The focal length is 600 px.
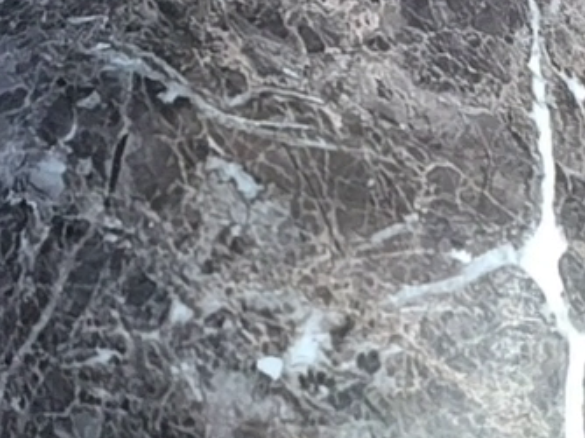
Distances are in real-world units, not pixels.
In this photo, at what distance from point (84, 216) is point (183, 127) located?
0.04m

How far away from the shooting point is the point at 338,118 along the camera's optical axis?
161mm

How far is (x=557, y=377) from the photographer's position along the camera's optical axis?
139mm

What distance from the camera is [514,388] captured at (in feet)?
0.45

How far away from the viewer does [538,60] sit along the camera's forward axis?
0.569 ft

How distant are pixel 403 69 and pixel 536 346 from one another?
0.09 meters

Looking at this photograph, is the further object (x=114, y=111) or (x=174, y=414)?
(x=114, y=111)

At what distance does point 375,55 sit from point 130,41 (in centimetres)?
7.2

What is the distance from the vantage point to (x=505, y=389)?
137mm

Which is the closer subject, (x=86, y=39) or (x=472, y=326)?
(x=472, y=326)

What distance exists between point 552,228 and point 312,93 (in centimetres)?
7.6

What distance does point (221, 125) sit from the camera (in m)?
0.16

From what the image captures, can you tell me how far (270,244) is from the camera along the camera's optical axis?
0.484 ft

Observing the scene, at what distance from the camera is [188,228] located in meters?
0.15

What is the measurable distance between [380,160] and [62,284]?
88 millimetres

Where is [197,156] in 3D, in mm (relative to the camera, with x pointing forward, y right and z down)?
(155, -25, -16)

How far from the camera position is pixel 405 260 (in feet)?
0.49

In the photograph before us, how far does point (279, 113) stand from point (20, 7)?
9.2cm

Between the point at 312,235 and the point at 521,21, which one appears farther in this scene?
the point at 521,21

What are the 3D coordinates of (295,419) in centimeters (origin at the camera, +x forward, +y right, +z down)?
(13.3, 0.1, 4.6)

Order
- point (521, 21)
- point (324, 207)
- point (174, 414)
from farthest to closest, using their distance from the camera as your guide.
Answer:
point (521, 21) → point (324, 207) → point (174, 414)

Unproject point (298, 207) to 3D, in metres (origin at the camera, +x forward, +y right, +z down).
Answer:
(0.151, 0.002, -0.003)

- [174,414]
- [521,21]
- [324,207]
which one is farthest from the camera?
[521,21]
